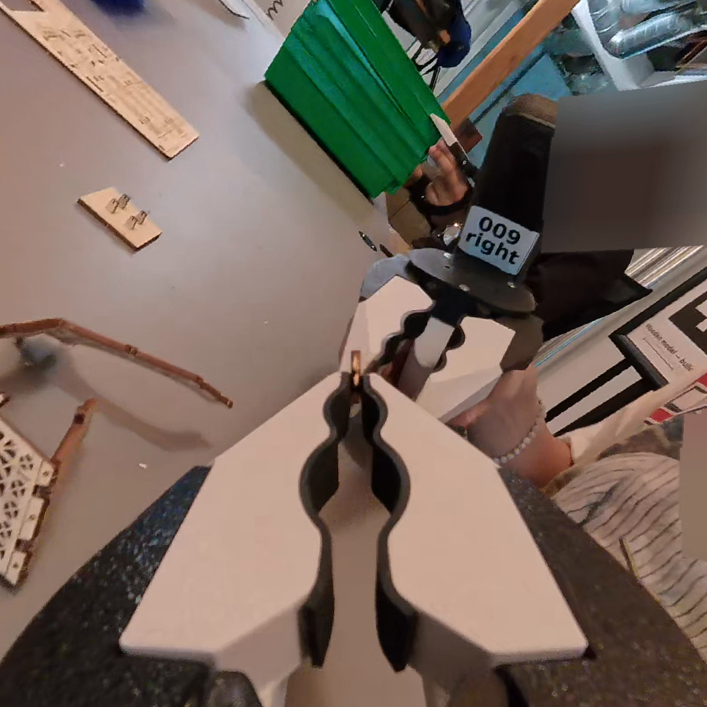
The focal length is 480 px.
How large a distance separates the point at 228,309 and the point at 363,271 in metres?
0.30

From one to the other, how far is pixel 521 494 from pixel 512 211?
0.21m

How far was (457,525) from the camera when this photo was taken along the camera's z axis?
0.261 ft

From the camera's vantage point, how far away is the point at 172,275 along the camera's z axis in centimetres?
26.5

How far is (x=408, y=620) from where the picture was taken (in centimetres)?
6.4

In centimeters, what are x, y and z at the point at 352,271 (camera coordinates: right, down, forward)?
(0.0, -8.1, 53.2)

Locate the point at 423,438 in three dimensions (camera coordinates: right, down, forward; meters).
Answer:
(0.016, 0.019, 0.104)

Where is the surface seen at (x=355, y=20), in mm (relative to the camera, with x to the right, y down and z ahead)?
(5, -501, 835)

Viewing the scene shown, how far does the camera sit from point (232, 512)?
0.271 ft

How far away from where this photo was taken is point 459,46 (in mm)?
2742

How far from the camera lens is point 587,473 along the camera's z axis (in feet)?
1.13

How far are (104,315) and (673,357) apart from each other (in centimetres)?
81.6

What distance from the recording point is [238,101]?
63.5 centimetres

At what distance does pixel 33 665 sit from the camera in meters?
0.06

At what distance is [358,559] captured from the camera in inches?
8.55
